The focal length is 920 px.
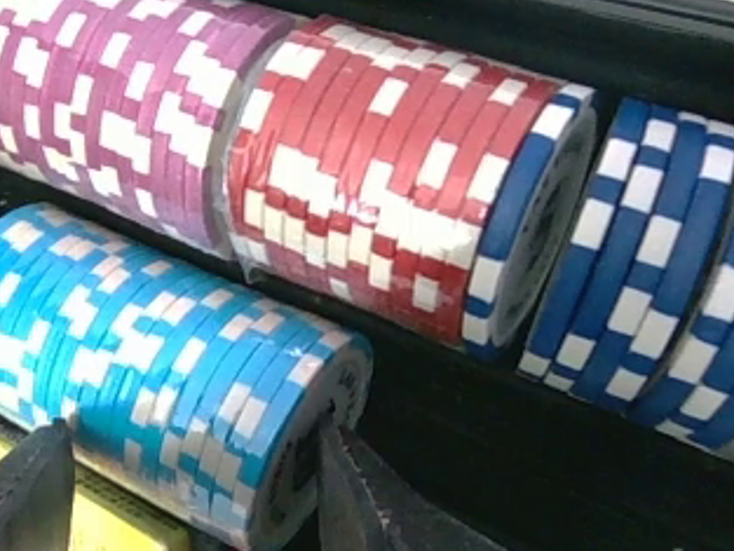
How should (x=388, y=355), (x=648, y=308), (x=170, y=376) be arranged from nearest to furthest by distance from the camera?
(x=648, y=308)
(x=170, y=376)
(x=388, y=355)

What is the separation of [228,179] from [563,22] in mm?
49

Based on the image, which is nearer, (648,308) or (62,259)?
(648,308)

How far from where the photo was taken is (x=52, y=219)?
154 mm

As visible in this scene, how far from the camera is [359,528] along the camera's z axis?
0.101 meters

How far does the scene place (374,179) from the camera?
0.121 meters

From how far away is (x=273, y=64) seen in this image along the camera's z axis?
5.07 inches

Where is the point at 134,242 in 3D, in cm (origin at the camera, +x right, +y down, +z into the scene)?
(-4.0, -0.6, 15.4)

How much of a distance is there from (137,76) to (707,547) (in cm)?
11.1

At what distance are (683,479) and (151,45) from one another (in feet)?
0.335

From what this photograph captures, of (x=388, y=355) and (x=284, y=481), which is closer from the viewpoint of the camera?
(x=284, y=481)

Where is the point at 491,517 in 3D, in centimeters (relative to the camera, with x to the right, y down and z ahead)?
(2.1, 4.1, 15.8)

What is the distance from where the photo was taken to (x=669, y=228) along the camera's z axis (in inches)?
4.33

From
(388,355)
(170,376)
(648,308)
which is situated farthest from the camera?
(388,355)

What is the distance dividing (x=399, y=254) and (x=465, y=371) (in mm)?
37

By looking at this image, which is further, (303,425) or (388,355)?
(388,355)

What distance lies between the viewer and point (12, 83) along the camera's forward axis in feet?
0.470

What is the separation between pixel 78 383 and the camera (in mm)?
138

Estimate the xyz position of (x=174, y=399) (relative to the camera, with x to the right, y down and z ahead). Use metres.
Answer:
(-0.028, 0.018, 0.132)

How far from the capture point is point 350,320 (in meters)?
0.154

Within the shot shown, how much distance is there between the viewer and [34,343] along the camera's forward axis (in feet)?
0.461

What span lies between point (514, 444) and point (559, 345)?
0.040 meters

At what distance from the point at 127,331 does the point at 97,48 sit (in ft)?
0.142
